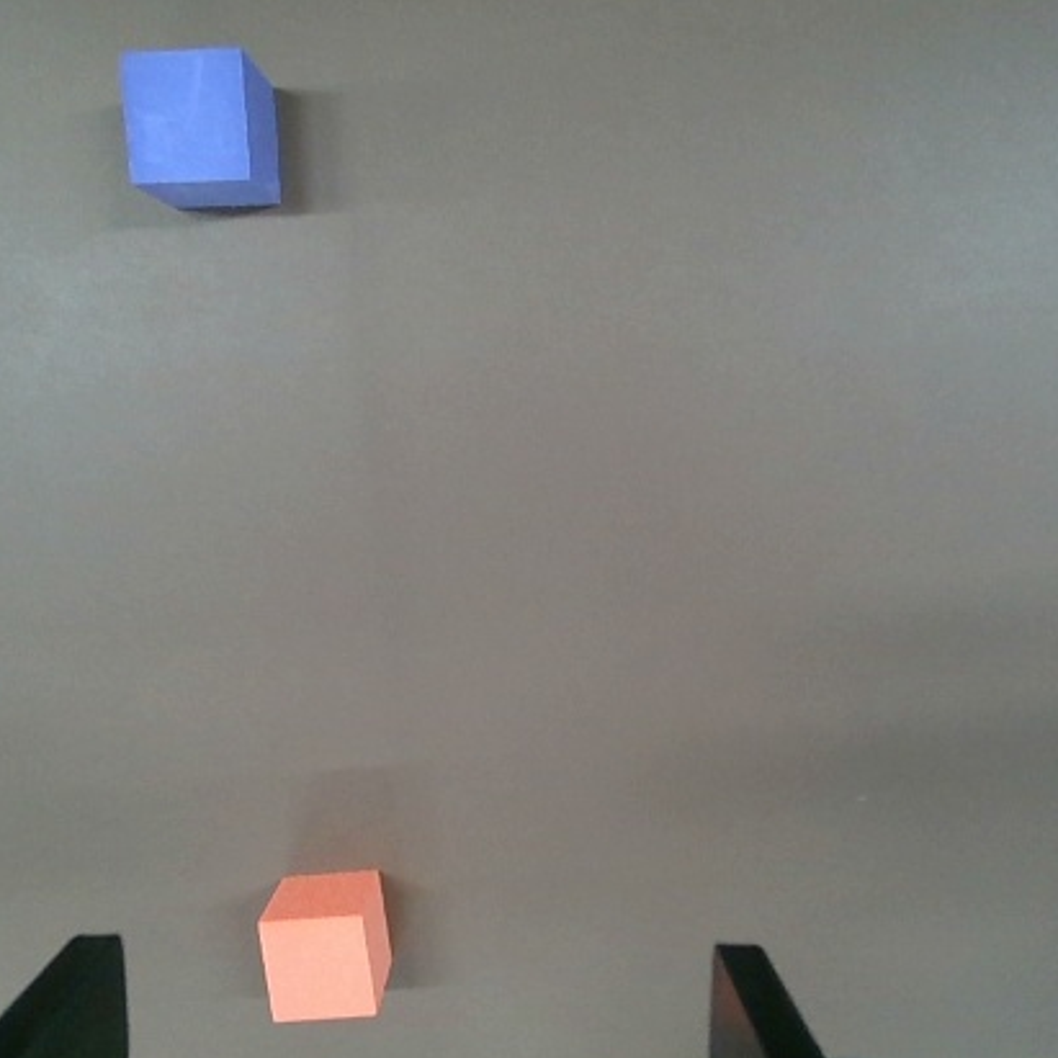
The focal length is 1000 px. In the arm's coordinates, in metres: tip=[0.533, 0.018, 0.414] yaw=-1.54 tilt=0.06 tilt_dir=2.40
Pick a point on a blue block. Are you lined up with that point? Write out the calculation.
Blue block: pixel (204, 150)
Where the gripper would land: (499, 584)
Error right in the picture ~ -0.138 m
Error up in the picture ~ 0.223 m
Picture right, in the arm's axes = (cos(yaw), sin(yaw)) = (cos(-1.54), sin(-1.54)) = (0.031, -1.000)
Picture up, in the arm's axes = (-sin(yaw), cos(yaw)) = (1.000, 0.031)
Move = error right * picture right + error up * picture up = -0.138 * (0.031, -1.000) + 0.223 * (1.000, 0.031) = (0.219, 0.145) m
Goal = tip + move = (0.533, 0.018) + (0.219, 0.145) = (0.752, 0.163) m
Length of the move = sqrt(0.219**2 + 0.145**2) = 0.263 m
Lined up (within 0.02 m)? 0.263 >= 0.02, so no
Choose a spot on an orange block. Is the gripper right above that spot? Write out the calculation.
Orange block: pixel (323, 928)
Where the gripper would land: (499, 584)
Error right in the picture ~ -0.099 m
Error up in the picture ~ -0.184 m
Picture right, in the arm's axes = (cos(yaw), sin(yaw)) = (cos(-1.54), sin(-1.54)) = (0.031, -1.000)
Picture up, in the arm's axes = (-sin(yaw), cos(yaw)) = (1.000, 0.031)
Move = error right * picture right + error up * picture up = -0.099 * (0.031, -1.000) + (-0.184) * (1.000, 0.031) = (-0.187, 0.093) m
Goal = tip + move = (0.533, 0.018) + (-0.187, 0.093) = (0.346, 0.111) m
Length of the move = sqrt((-0.187)**2 + 0.093**2) = 0.209 m
Lined up (within 0.02 m)? 0.209 >= 0.02, so no
